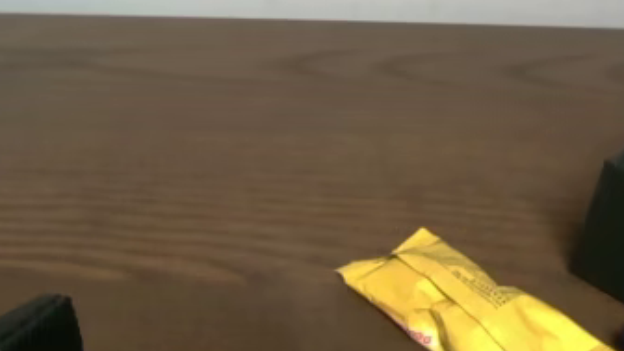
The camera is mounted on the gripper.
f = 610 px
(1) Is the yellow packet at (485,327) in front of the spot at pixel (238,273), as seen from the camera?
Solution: Yes.
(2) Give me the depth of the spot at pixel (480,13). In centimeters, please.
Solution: 59.6 centimeters.
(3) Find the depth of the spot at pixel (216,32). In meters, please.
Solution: 0.581 meters.
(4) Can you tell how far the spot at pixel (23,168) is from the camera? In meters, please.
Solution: 0.409 meters.
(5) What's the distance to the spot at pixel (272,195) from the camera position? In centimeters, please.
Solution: 38.4 centimeters.
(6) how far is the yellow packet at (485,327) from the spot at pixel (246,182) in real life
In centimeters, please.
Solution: 18.5 centimeters.
